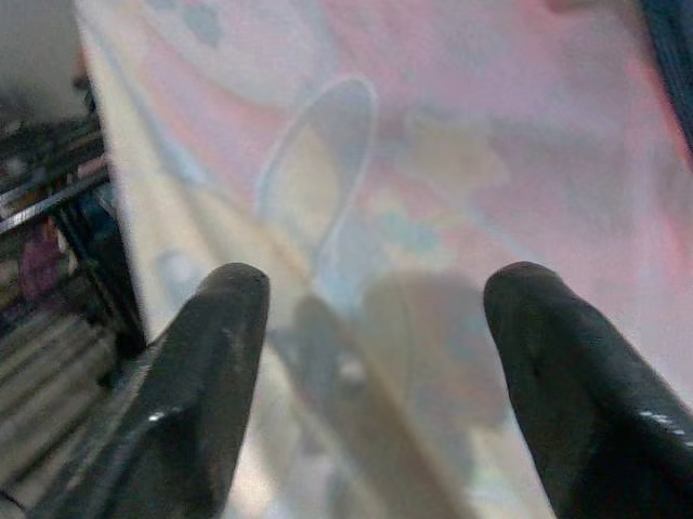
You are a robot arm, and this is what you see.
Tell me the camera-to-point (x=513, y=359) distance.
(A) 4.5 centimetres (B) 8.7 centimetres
B
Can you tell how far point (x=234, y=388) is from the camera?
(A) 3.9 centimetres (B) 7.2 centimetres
B
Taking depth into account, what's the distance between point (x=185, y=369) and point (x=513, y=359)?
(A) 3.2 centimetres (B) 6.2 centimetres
B
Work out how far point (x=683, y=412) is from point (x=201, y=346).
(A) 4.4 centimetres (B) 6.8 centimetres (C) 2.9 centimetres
B
